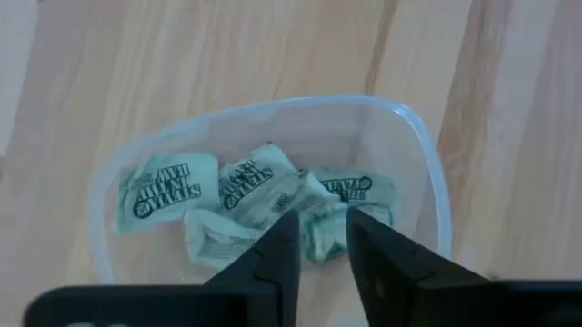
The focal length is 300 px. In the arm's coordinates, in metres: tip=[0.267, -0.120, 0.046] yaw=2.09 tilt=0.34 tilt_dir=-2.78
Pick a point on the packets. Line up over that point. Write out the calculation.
Packets: at (264, 205)
Where the gripper would land: (312, 206)
Offset right in the image ≈ -0.023 m
Offset up in the image ≈ 0.000 m
Image right, in the arm's axes = (cos(yaw), sin(yaw)) = (cos(2.09), sin(2.09)) = (-0.496, 0.868)
Image up, in the arm's axes = (-sin(yaw), cos(yaw)) = (-0.868, -0.496)
Move = offset right × image right + offset up × image up = -0.023 × (-0.496, 0.868) + 0.000 × (-0.868, -0.496) = (0.011, -0.020) m
Goal = tip + move = (0.267, -0.120) + (0.011, -0.020) = (0.278, -0.140) m
Distance to move = √(0.011² + (-0.020)²) = 0.023 m
Lined up before moving (within 0.02 m)? 0.023 ≥ 0.02, so no
